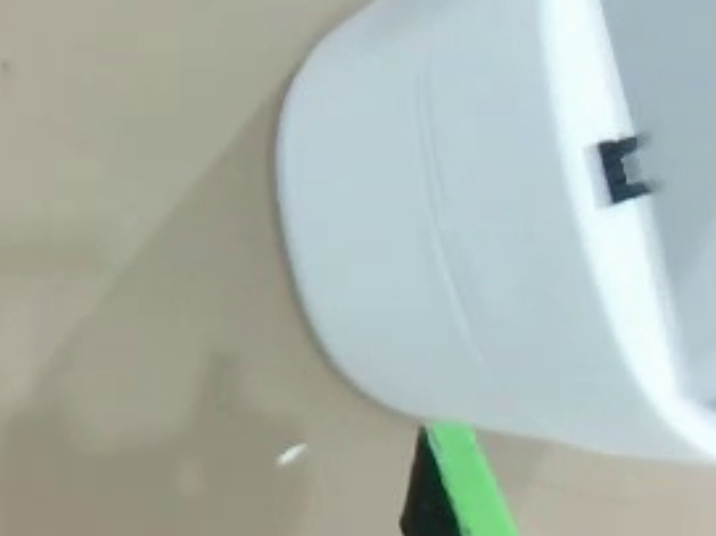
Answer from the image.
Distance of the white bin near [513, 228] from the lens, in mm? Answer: 177 mm.
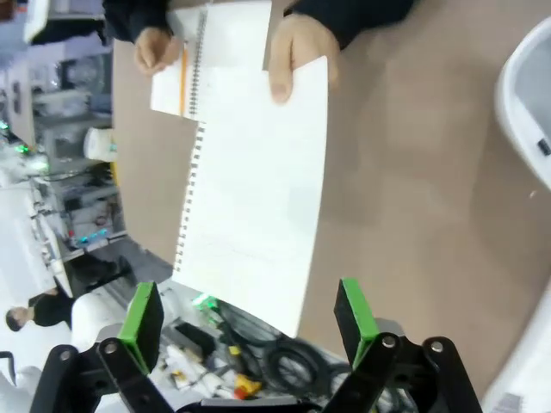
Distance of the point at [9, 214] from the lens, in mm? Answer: 2108 mm.
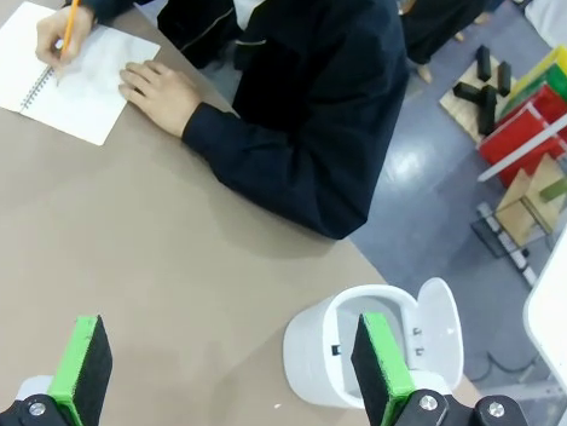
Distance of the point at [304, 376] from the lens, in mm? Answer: 485 mm.
